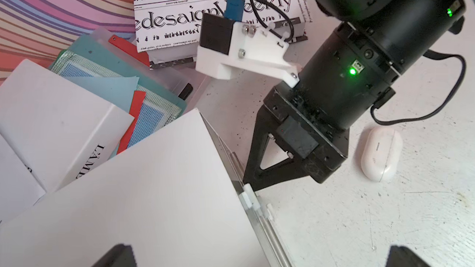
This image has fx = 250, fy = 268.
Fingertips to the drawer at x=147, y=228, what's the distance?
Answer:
Approx. 0.114 meters
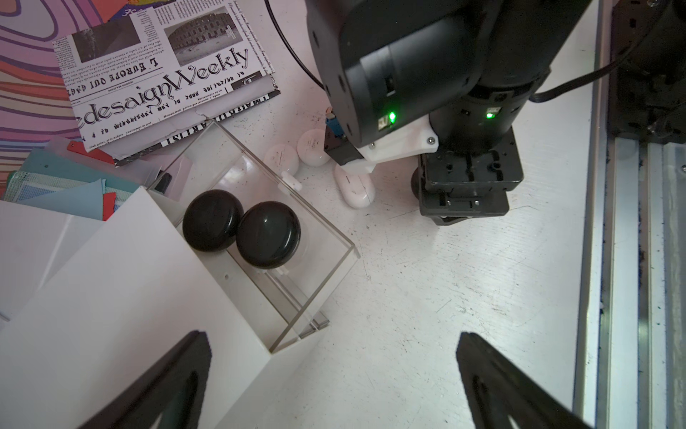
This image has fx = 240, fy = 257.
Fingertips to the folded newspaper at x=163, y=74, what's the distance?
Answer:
Approx. 0.406 meters
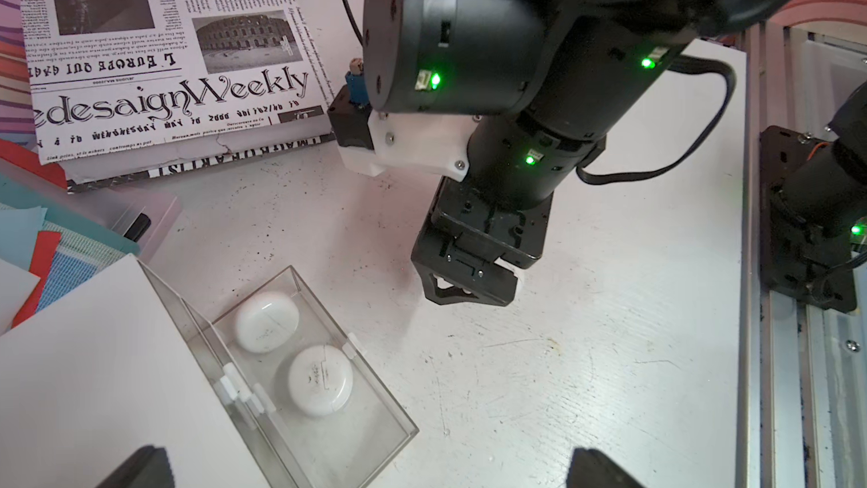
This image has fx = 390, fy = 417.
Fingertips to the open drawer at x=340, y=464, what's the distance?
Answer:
Approx. 0.212 meters
